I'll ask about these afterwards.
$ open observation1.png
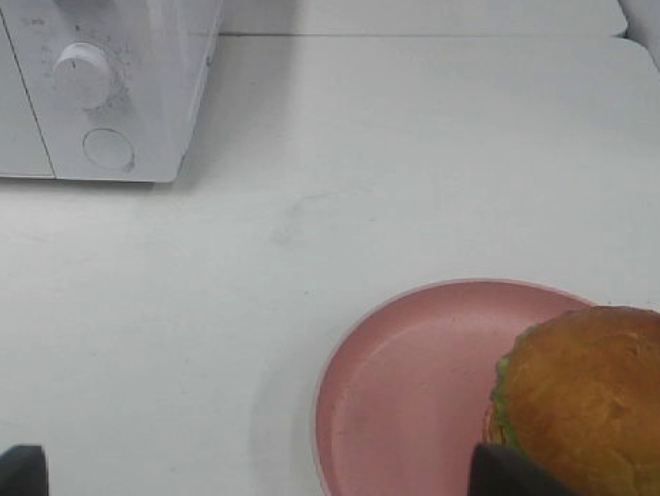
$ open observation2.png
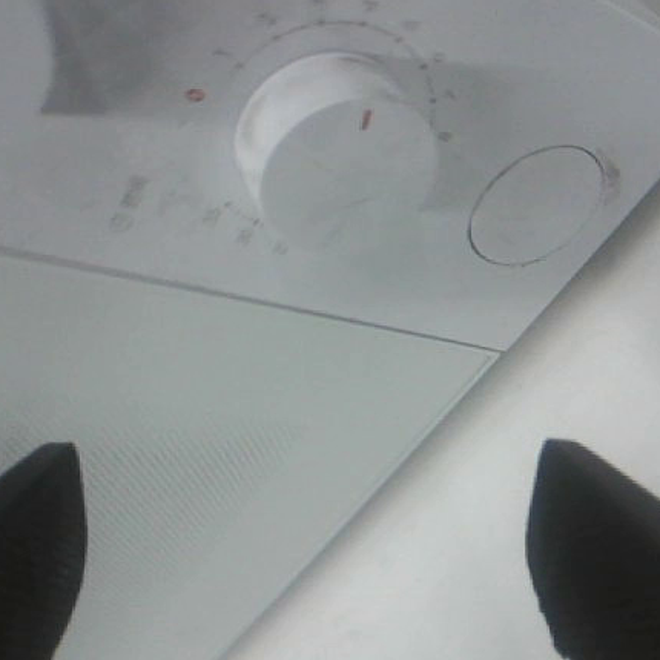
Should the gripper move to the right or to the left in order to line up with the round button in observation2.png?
right
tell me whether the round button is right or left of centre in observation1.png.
left
